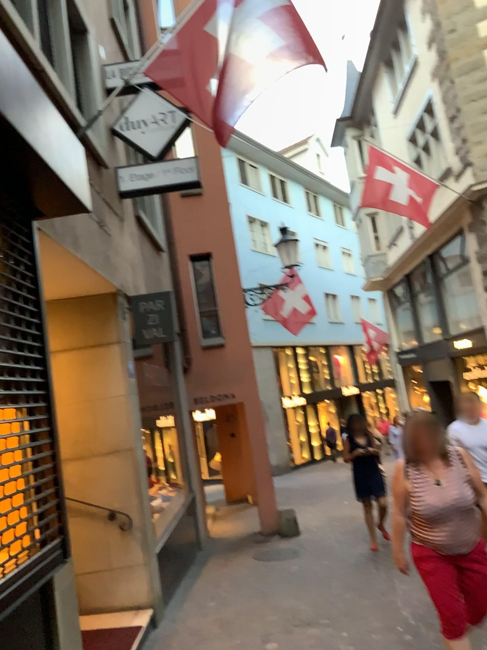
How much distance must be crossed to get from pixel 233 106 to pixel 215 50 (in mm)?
824

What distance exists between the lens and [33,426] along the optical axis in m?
2.81

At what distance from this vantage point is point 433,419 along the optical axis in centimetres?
315

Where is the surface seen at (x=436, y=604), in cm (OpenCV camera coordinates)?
(107, 159, 301)

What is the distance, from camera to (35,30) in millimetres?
3693

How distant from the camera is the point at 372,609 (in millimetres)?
4371

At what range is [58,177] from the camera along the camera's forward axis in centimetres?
278

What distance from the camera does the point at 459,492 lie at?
2971mm

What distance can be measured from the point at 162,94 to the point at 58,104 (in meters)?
1.64

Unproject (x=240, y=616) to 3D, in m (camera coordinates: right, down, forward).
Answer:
(-0.01, 2.55, 4.65)

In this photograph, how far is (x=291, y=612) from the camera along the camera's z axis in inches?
180

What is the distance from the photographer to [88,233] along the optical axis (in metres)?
4.34

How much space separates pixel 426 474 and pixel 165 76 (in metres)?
3.57

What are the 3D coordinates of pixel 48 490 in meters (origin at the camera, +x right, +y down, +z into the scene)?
(-0.99, 0.88, 2.77)

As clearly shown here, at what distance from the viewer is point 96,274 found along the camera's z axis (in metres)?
4.48

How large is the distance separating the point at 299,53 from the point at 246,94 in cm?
52
